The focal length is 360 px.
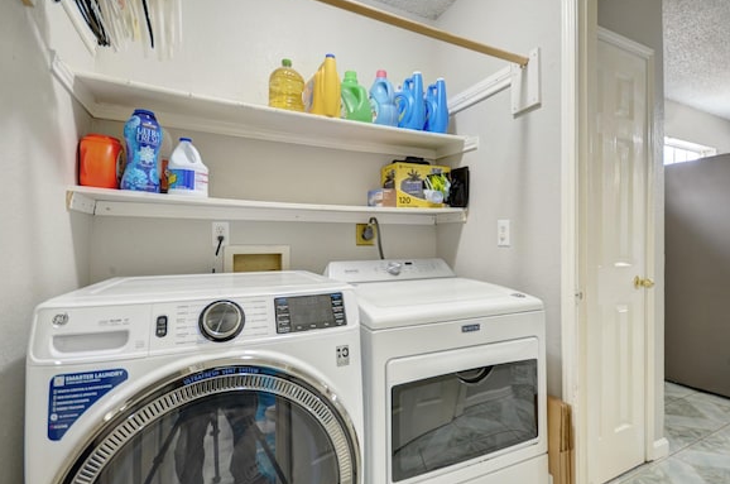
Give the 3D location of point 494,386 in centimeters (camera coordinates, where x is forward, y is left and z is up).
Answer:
(122, -45, -49)

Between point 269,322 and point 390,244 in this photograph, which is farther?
point 390,244

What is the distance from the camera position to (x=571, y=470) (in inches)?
49.9

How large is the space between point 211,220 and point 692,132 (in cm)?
505

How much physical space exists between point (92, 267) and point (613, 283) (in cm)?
231

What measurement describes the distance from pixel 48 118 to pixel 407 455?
142 centimetres

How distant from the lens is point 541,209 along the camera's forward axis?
4.67 ft

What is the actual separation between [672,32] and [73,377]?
3596 mm

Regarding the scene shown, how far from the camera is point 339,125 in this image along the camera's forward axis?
1.60 m

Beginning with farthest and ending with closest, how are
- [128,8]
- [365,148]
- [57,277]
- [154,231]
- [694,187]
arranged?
[694,187] > [365,148] > [154,231] > [57,277] > [128,8]

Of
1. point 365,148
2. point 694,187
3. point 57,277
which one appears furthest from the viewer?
point 694,187

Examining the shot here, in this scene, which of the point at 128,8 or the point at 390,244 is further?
the point at 390,244

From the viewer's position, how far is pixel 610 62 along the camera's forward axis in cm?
172

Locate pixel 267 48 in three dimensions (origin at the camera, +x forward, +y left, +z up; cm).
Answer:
(176, 48, 95)

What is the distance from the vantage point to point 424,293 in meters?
1.37

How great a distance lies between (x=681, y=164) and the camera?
9.21ft

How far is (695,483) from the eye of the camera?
1690 millimetres

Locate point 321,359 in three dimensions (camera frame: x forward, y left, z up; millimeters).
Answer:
(953, 113, -310)

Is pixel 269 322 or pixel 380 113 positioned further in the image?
pixel 380 113

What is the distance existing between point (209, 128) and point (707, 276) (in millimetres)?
3548

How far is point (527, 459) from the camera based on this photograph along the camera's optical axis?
1232 millimetres

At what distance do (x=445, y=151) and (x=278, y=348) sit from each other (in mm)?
1476

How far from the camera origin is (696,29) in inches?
92.1
